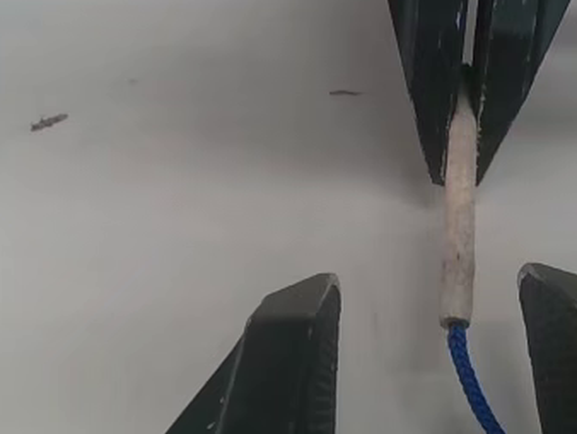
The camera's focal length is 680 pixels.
Between the surface at 497,28 and the surface at 147,108, the one that comes first in depth is the surface at 497,28.
Of the surface at 243,161 and the surface at 434,426, the shallower in depth is the surface at 434,426.
Of the surface at 332,291 and the surface at 417,70, the one sitting further away is the surface at 417,70.
The distance of the surface at 434,426 from the surface at 497,28 is about 0.064 metres.
In this image, the depth of the surface at 154,245 is roughly 0.127 metres.
